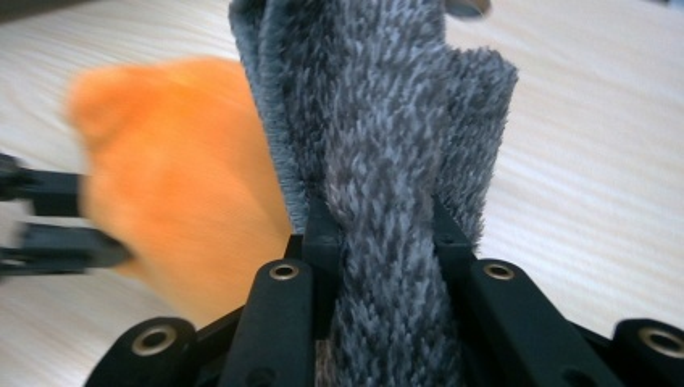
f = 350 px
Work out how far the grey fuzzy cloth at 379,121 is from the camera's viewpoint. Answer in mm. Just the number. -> 78
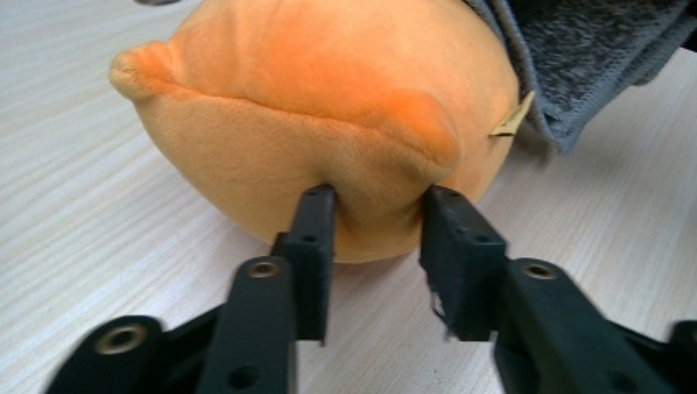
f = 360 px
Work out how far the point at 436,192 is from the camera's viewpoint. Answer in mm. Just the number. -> 95
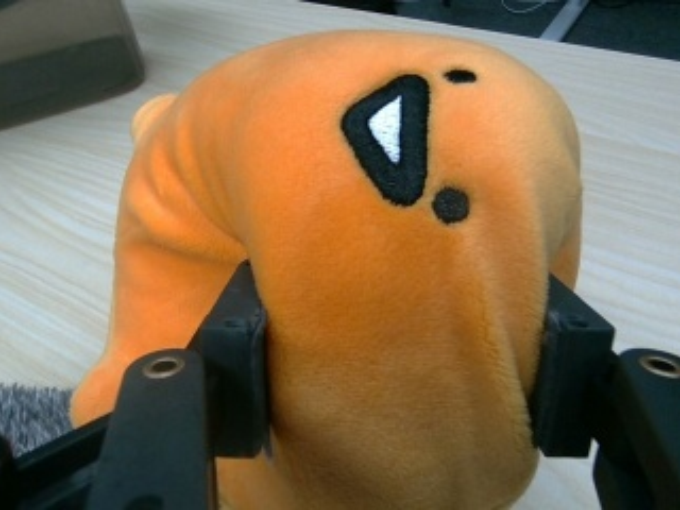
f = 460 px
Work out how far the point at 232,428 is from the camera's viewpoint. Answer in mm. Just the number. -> 72
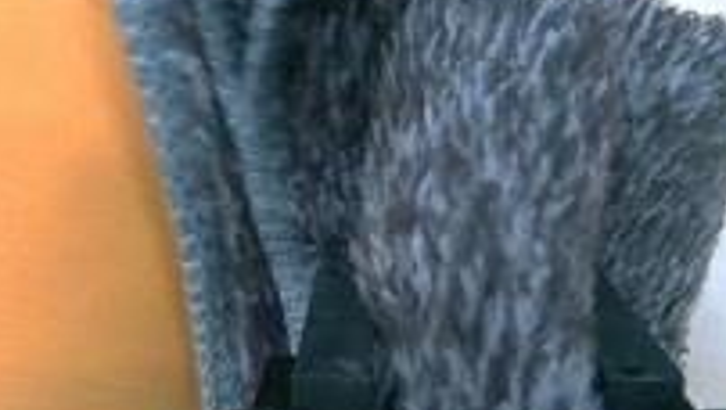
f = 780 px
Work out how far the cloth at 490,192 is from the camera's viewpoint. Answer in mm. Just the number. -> 75
